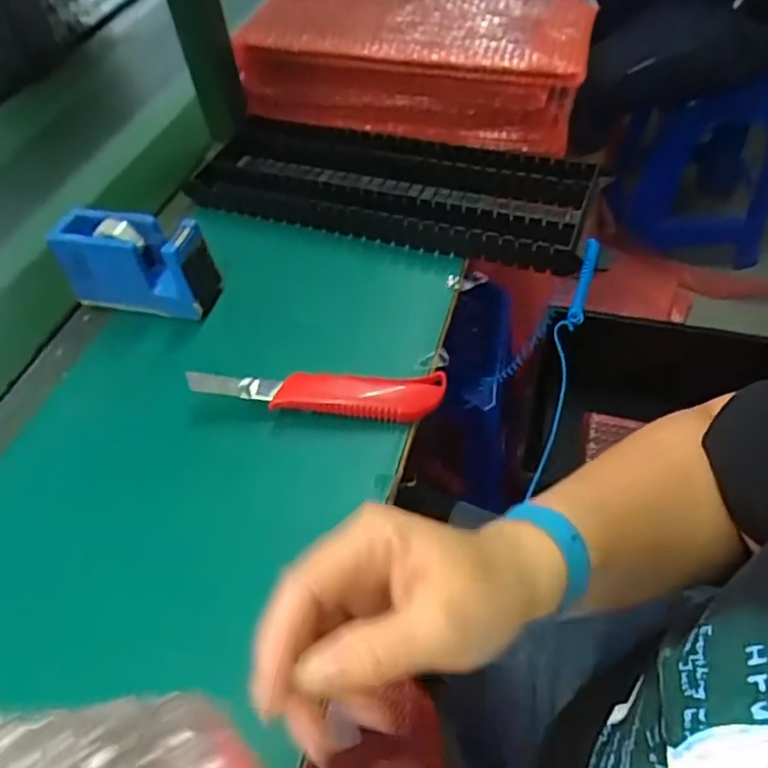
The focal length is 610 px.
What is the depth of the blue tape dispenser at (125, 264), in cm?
55.4
